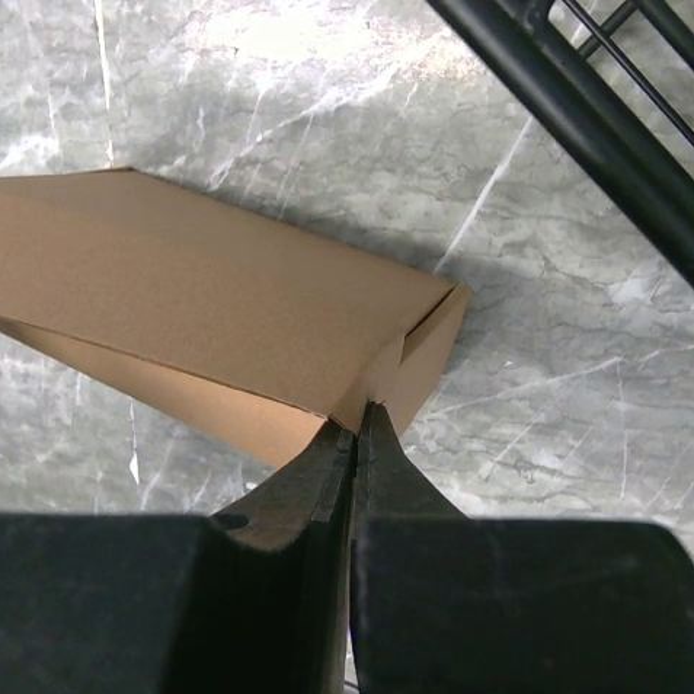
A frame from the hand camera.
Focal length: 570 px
| end effector approach distance the plain brown cardboard box at (258, 328) (mm) | 19 |
| sideways alignment to the plain brown cardboard box at (258, 328) (mm) | 27 to the left |
